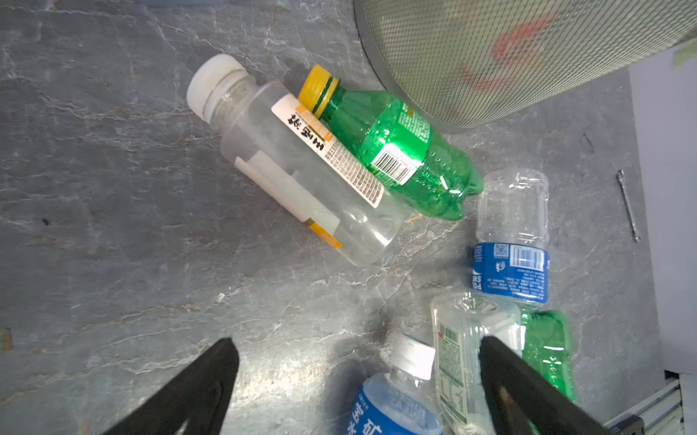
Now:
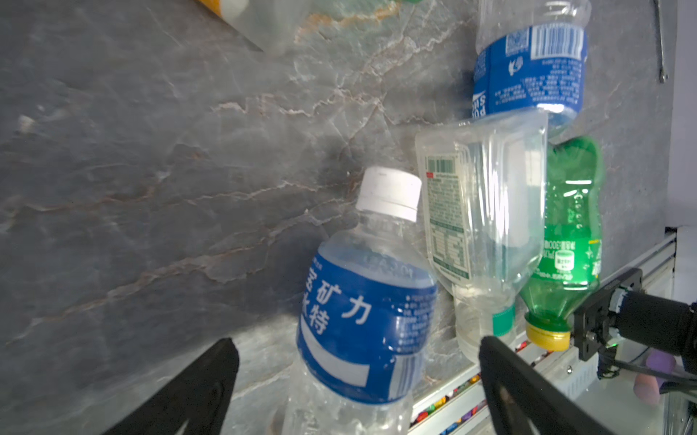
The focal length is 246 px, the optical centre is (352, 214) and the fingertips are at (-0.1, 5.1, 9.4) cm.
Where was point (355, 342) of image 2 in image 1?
out of view
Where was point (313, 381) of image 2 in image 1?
out of view
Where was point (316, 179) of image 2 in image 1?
[362, 328]
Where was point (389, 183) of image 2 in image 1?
[414, 352]
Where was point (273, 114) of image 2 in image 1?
[343, 285]
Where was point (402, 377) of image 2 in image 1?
out of view
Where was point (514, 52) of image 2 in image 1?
[499, 256]
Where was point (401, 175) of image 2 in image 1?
[422, 347]
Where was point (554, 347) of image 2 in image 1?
out of view
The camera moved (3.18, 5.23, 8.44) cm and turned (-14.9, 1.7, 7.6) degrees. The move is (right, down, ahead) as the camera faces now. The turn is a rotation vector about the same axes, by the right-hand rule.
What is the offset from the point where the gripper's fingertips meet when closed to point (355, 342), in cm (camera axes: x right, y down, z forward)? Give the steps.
Same point in image 1: out of view, so can't triangulate
Depth ≈ 9.6 cm
Right of the camera ≈ 0.1 cm
Down from the camera ≈ 4.7 cm
From the fingertips = (right, down, depth) − fingertips = (0.1, 4.7, 9.6) − (-0.1, 5.1, 9.4) = (0.2, -0.4, 0.2) cm
If I closed now, would that point be between the fingertips? yes
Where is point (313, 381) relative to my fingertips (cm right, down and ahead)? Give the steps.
Same point in image 1: out of view, so can't triangulate
Depth ≈ 10.5 cm
Right of the camera ≈ -1.7 cm
Down from the camera ≈ 6.7 cm
From the fingertips = (right, down, depth) − fingertips = (-1.7, 6.7, 10.5) − (-0.1, 5.1, 9.4) = (-1.6, 1.6, 1.1) cm
If I closed now, would that point be between the fingertips? no
